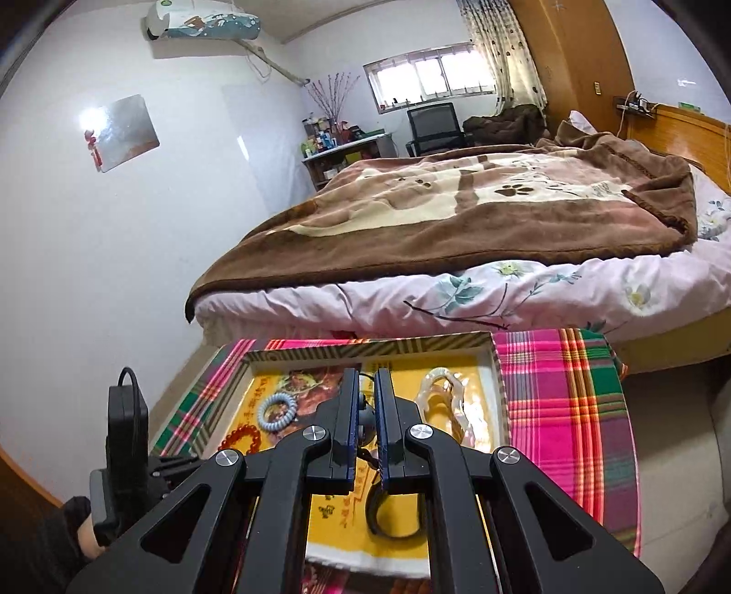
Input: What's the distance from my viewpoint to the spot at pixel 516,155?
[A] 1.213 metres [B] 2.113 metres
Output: A
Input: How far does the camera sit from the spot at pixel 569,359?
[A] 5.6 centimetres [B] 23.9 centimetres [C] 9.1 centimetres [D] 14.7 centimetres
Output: B
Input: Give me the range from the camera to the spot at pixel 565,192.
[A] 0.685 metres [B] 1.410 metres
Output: A
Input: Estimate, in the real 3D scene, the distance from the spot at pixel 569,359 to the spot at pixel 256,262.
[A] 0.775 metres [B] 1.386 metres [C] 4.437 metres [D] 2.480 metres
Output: A
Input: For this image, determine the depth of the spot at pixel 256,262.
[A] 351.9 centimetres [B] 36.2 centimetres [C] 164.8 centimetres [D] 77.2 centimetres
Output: D
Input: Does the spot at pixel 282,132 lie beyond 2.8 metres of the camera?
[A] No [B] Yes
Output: A
